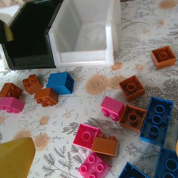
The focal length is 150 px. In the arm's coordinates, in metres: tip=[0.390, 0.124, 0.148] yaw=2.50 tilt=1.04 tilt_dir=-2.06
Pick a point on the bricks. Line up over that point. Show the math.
Bricks: at (112, 107)
Spot straight below the gripper: (125, 161)
Offset right in the picture ≈ -0.013 m
Offset up in the picture ≈ 0.073 m
Picture right, in the arm's axes = (cos(yaw), sin(yaw)) = (cos(2.50), sin(2.50)) = (-0.801, 0.598)
Picture up, in the arm's axes = (-sin(yaw), cos(yaw)) = (-0.598, -0.801)
Move = offset right * picture right + offset up * picture up = -0.013 * (-0.801, 0.598) + 0.073 * (-0.598, -0.801) = (-0.033, -0.066) m
Goal = tip + move = (0.390, 0.124) + (-0.033, -0.066) = (0.357, 0.058) m
Distance to move = sqrt((-0.033)^2 + (-0.066)^2) = 0.074 m
Lined up before the move (within 0.02 m)? 0.074 >= 0.02, so no
